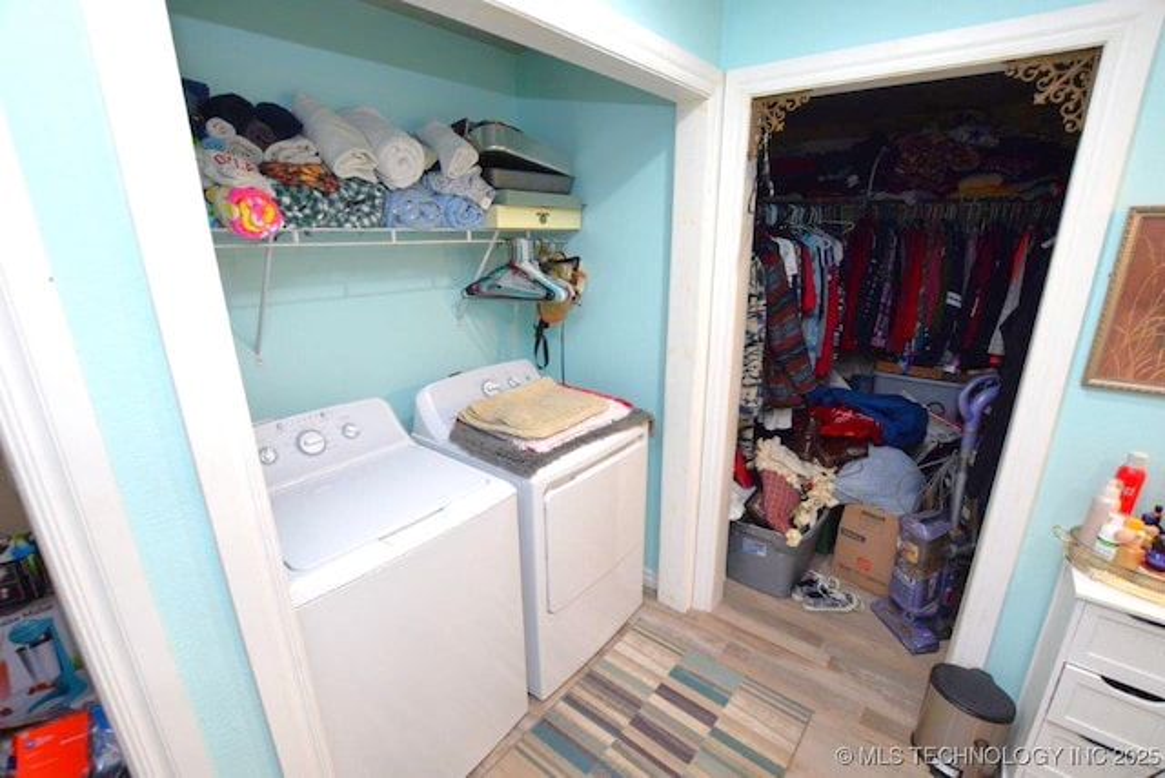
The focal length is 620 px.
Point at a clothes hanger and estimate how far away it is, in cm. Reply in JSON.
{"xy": [506, 286], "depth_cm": 234.0}
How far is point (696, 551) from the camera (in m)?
2.539
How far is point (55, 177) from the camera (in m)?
1.018
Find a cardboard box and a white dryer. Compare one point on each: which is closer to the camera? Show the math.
Cardboard box: pixel (867, 547), depth: about 271.2 cm
White dryer: pixel (559, 527), depth: about 200.8 cm
Compare the depths: 200.8 < 271.2
Closer: white dryer
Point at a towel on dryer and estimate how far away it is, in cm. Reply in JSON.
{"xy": [534, 409], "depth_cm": 214.8}
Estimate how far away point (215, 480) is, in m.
1.200
